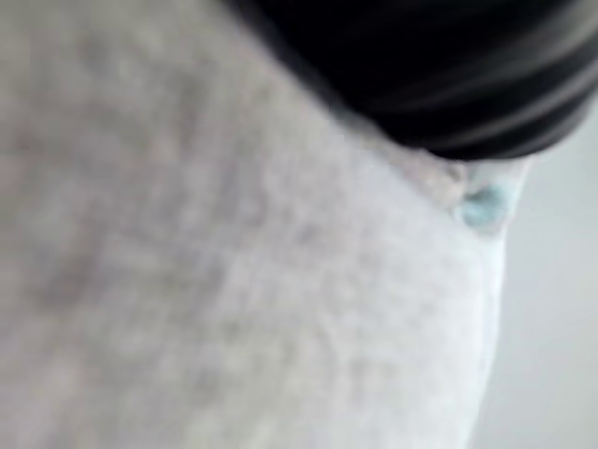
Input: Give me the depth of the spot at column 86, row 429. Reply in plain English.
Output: The spot at column 86, row 429 sits about 3.3 centimeters away.
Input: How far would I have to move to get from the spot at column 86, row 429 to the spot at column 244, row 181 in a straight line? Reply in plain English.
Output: Estimated: 3.7 centimeters.
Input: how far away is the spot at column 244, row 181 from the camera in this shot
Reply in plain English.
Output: It's about 4.6 centimeters away.
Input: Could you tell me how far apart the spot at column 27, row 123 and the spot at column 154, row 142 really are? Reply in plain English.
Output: Somewhere around 1.3 centimeters.
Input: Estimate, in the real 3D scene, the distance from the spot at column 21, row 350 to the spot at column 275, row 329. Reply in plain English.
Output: roughly 3.0 centimeters
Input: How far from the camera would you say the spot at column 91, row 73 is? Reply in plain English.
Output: I'd say 3.7 centimeters.
